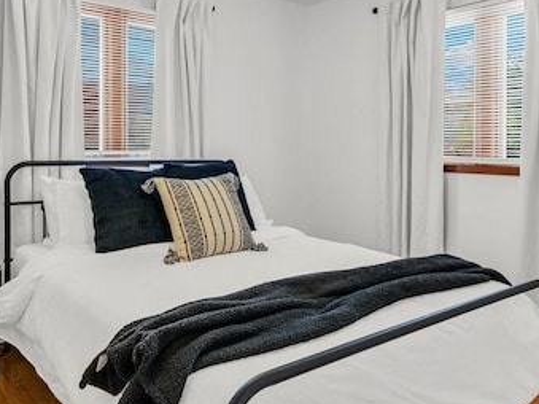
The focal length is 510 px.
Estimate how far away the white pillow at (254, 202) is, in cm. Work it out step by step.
Endpoints: (244, 173), (262, 229)
Real size ≈ 38.8 cm
Size in the image = √((262 - 244)² + (229 - 173)²) = 59 px
Depth = focal length × real size / size in the image = 510 × 38.8 / 59 = 335.4 cm
